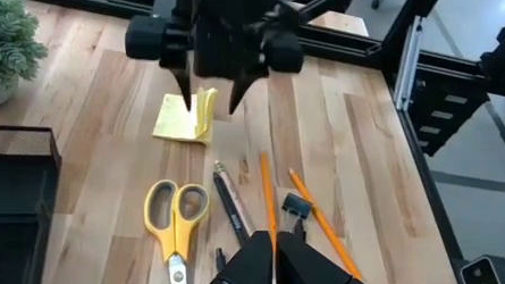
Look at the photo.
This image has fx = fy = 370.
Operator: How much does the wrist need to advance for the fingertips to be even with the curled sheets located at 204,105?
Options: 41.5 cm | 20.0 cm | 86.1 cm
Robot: 41.5 cm
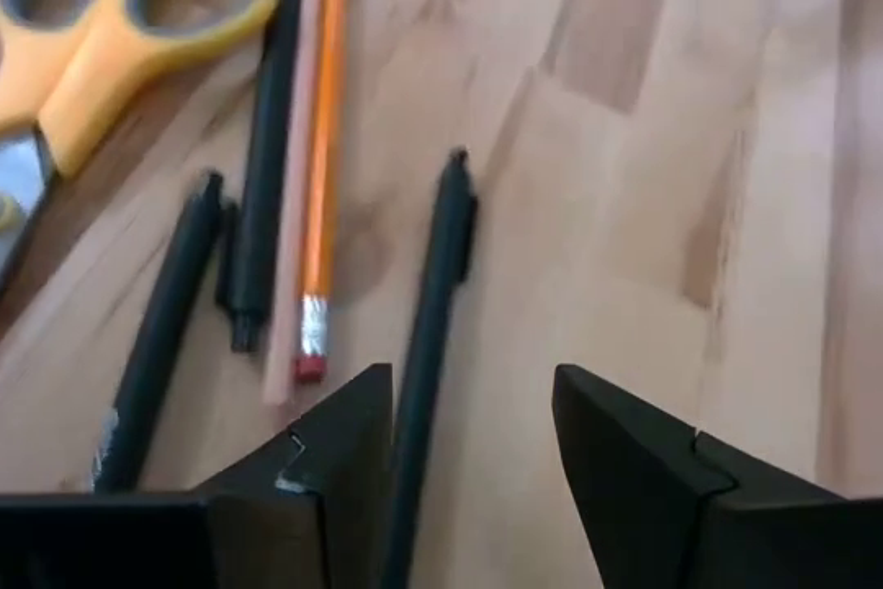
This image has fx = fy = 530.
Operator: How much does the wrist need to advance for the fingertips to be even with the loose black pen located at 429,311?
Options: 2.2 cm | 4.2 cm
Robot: 4.2 cm
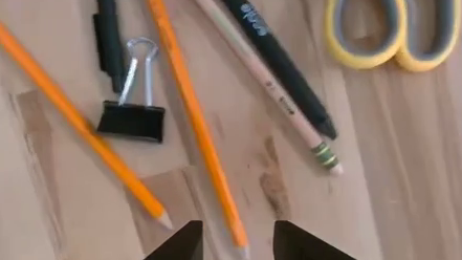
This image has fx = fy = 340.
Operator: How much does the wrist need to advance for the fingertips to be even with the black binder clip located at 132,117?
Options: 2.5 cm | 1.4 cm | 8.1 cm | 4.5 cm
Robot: 8.1 cm
